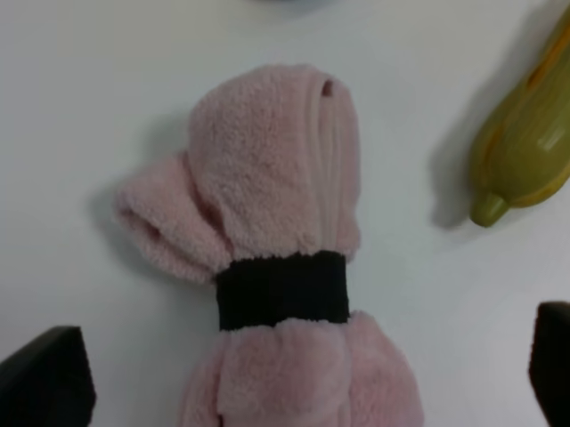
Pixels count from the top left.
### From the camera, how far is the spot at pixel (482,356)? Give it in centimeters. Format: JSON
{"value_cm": 25}

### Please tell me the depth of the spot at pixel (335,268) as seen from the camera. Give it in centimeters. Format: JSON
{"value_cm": 21}

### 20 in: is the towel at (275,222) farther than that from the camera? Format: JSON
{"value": false}

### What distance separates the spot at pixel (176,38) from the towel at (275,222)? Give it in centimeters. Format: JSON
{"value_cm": 15}

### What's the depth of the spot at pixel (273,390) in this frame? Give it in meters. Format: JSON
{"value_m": 0.18}

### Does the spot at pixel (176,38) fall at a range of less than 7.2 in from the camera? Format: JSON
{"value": false}

